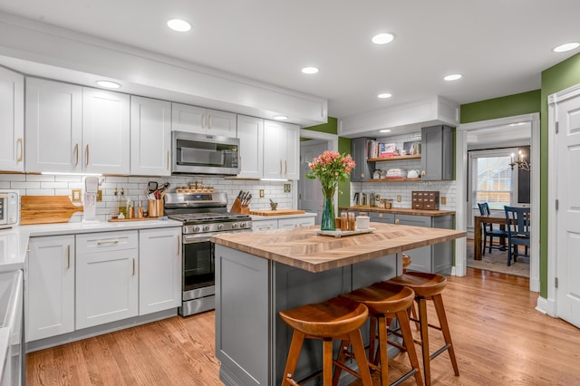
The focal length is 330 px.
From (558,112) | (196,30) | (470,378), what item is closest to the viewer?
(470,378)

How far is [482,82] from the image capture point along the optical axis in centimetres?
383

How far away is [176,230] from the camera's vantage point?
10.6 ft

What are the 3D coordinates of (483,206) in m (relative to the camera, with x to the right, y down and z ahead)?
(3.95, 0.27, 6.79)

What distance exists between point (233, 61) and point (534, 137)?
3.74m

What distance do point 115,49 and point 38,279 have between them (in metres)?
1.94

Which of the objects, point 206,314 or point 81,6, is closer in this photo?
point 81,6

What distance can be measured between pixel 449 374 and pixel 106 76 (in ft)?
11.3

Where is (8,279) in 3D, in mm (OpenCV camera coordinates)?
(-1146, 353, 1354)

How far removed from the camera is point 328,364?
156 centimetres

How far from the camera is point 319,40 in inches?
110

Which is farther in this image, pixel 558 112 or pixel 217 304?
pixel 558 112

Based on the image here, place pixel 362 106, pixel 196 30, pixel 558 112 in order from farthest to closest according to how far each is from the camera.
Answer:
pixel 362 106
pixel 558 112
pixel 196 30

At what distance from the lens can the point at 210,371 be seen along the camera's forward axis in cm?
228

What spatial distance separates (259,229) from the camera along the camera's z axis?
394 centimetres

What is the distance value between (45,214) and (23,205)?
0.60ft

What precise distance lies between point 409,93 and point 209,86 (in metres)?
2.51

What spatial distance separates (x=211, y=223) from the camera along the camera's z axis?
3430mm

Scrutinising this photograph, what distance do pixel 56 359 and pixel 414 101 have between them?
4744mm

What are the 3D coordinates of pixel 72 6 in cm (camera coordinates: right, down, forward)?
(-149, -127, 228)

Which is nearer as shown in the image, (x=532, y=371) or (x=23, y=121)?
(x=532, y=371)

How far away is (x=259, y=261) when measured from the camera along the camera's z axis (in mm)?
1843

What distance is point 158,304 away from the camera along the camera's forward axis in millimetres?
3111
